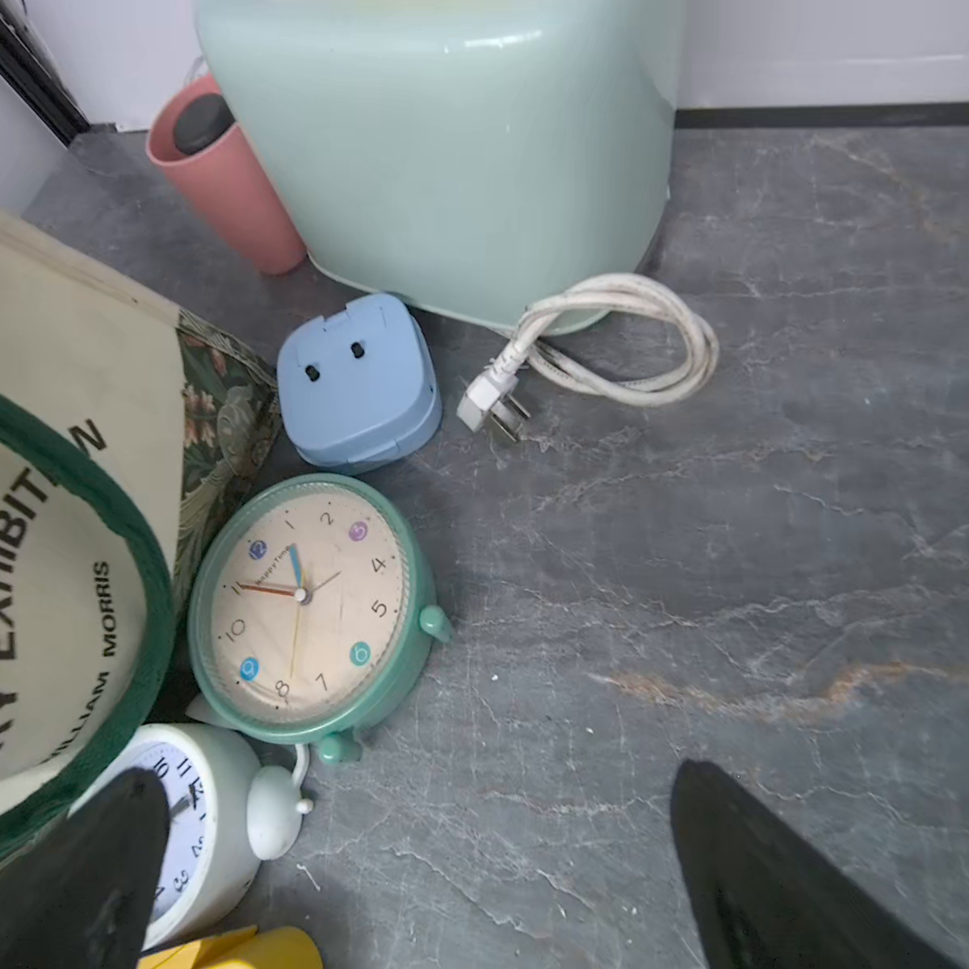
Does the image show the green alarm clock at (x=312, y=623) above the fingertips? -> Yes.
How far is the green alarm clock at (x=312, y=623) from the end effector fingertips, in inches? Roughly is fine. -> Measured from the fingertips, the green alarm clock at (x=312, y=623) is 7 in away.
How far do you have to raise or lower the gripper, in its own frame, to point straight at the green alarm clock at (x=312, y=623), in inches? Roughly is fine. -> For the arm to point straight at the green alarm clock at (x=312, y=623), its up/down shift in the gripper frame is 3 in down.
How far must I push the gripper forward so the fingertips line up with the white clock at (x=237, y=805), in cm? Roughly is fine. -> The axial distance from the jaws to the white clock at (x=237, y=805) is 10 cm.
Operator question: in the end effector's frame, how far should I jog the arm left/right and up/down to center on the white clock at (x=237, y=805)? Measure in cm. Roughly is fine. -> To center the white clock at (x=237, y=805) on the tool axis, the gripper moves 8 cm to the left and 15 cm down.
